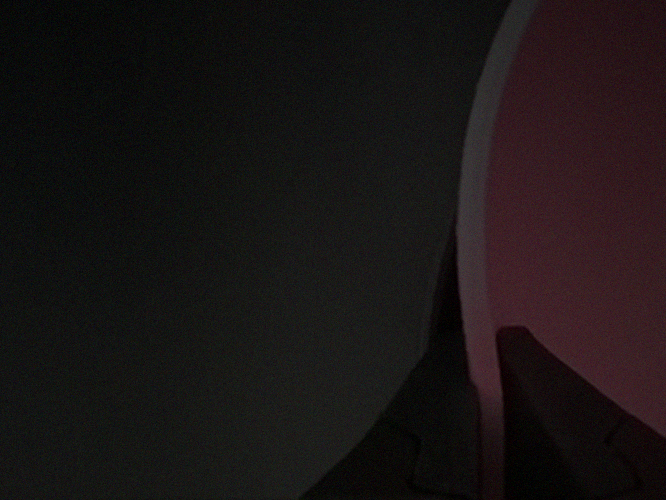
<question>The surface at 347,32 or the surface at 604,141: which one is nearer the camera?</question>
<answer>The surface at 604,141.</answer>
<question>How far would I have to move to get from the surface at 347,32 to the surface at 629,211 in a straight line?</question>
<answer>10cm.</answer>
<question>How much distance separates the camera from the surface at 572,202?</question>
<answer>12cm.</answer>
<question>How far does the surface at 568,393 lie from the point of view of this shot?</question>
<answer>8cm.</answer>
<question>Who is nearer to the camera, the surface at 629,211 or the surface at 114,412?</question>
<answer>The surface at 629,211.</answer>
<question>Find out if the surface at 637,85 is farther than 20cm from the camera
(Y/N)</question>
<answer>N.</answer>
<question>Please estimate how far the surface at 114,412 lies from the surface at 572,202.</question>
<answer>17cm.</answer>
